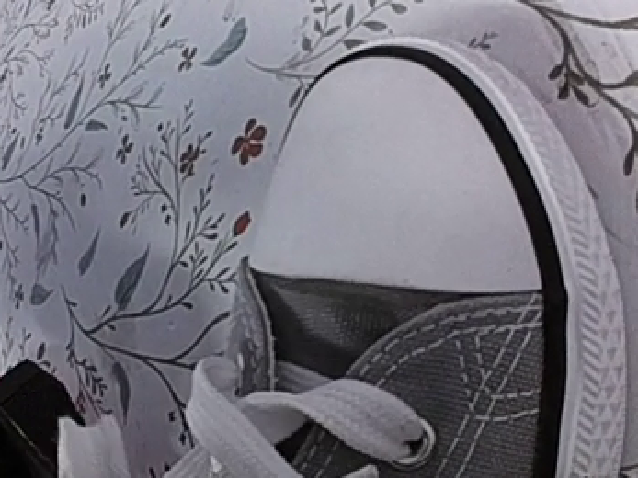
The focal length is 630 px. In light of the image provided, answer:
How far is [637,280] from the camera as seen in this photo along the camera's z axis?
0.118 m

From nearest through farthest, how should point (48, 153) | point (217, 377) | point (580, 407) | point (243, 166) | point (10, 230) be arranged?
point (580, 407), point (217, 377), point (243, 166), point (48, 153), point (10, 230)

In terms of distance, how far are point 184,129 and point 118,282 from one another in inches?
2.84

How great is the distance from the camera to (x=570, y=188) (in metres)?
0.107

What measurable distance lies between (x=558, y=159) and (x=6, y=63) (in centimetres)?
50.2

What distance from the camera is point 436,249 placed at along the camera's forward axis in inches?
4.17

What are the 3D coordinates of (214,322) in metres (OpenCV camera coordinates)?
(-0.035, 0.028, 0.210)

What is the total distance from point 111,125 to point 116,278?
0.270 ft

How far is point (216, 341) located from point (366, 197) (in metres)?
0.109

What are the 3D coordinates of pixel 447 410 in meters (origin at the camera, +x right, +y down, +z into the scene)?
(0.021, 0.028, 0.100)

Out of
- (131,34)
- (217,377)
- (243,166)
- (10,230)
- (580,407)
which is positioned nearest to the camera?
(580,407)

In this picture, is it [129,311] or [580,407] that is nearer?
[580,407]

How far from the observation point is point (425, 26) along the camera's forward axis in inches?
6.69

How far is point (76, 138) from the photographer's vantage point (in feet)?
1.067

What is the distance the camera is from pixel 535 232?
0.342 ft

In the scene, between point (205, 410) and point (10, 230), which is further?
point (10, 230)

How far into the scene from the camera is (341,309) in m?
0.113

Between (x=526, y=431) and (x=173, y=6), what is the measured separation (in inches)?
9.85

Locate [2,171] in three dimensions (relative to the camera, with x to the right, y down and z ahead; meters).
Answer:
(-0.230, -0.047, 0.414)

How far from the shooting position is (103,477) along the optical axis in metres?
0.093

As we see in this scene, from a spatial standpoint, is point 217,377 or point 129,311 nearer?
point 217,377

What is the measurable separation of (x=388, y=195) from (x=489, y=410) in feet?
0.139

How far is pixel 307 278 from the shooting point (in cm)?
12.0
